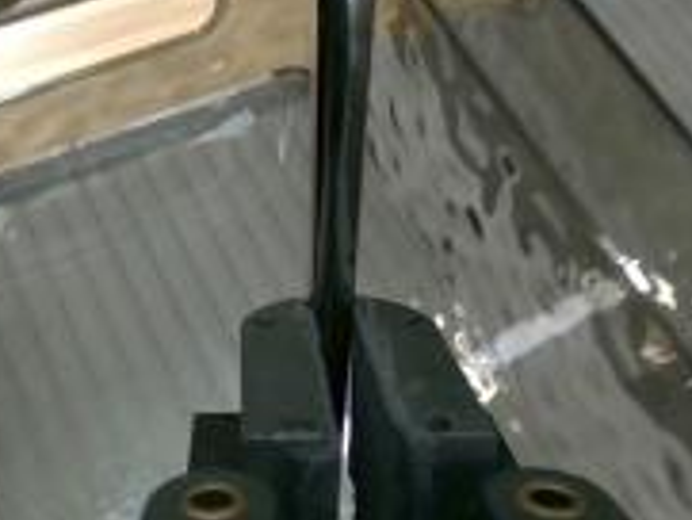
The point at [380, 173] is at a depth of 0.28m.
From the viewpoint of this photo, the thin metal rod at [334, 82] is 0.09m away.
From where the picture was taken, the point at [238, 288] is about 0.25m away.
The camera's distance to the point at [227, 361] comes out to 0.24m.
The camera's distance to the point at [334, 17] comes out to 0.09m.
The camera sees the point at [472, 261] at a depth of 0.24m.
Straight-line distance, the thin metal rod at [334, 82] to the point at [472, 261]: 0.16m.
